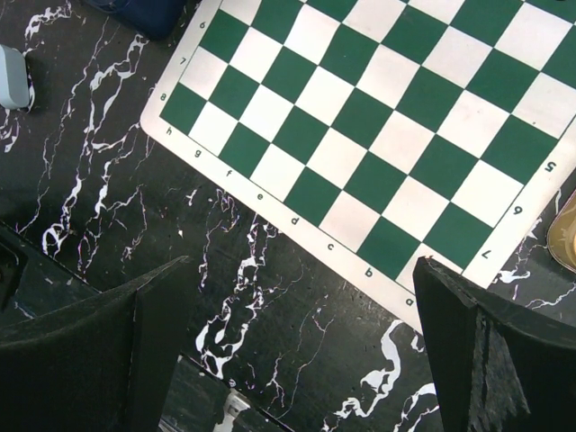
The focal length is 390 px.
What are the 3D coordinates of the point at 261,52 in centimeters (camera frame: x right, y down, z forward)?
(-2.2, -14.0, 33.7)

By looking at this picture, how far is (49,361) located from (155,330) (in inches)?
1.75

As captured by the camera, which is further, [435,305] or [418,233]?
[418,233]

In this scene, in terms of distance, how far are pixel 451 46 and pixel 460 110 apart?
0.049 m

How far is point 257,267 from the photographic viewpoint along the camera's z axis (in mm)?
339

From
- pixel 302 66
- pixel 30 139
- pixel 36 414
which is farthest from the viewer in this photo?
pixel 30 139

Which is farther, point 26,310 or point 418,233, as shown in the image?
point 26,310

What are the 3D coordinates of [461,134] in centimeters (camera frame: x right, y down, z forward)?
(12.8, -6.0, 27.7)

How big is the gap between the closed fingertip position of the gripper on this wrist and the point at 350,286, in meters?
0.170

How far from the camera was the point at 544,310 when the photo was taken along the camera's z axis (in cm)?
25.7

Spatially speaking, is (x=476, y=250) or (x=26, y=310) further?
(x=26, y=310)

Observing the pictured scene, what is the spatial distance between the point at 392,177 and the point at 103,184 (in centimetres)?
28.1

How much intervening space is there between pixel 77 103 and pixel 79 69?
0.110ft

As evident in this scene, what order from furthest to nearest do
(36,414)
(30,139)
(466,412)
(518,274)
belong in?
1. (30,139)
2. (518,274)
3. (466,412)
4. (36,414)

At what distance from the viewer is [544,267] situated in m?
0.257

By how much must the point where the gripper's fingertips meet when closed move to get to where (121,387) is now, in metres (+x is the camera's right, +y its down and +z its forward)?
(-0.046, 0.022, -0.052)

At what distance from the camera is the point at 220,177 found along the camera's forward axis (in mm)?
351

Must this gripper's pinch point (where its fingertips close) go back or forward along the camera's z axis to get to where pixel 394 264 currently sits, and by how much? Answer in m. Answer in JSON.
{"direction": "forward", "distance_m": 0.146}

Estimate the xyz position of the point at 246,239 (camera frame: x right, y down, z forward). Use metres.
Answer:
(-0.035, 0.021, 0.343)

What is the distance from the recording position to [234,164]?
1.136 feet

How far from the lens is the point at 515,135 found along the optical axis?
10.39 inches

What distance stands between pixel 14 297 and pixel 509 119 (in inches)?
20.16

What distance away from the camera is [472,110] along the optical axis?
0.901 feet

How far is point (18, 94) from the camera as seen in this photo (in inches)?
16.69

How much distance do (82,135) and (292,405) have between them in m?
0.329

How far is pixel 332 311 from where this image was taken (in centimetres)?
31.4

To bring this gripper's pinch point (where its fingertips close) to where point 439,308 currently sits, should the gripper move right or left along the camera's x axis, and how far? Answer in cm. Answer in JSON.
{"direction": "right", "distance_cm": 4.0}
